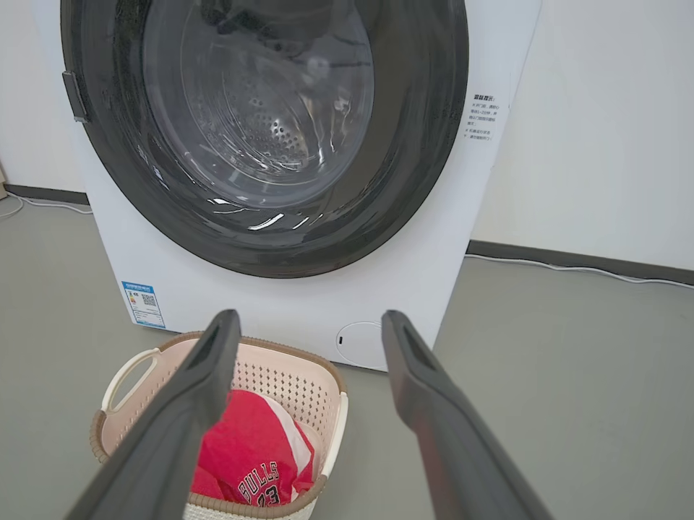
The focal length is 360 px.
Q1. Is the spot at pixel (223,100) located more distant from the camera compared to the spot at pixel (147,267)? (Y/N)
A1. N.

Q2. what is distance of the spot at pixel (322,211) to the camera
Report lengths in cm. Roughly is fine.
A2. 51 cm.

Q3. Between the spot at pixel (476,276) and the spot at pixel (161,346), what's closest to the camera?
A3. The spot at pixel (161,346).

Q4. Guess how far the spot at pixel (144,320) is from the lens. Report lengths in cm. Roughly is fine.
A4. 72 cm.

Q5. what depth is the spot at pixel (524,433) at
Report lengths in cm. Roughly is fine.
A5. 64 cm.

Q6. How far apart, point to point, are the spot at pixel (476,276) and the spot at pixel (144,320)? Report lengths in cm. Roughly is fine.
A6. 90 cm.

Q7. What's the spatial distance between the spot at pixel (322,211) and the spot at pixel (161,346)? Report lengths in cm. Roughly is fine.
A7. 32 cm.

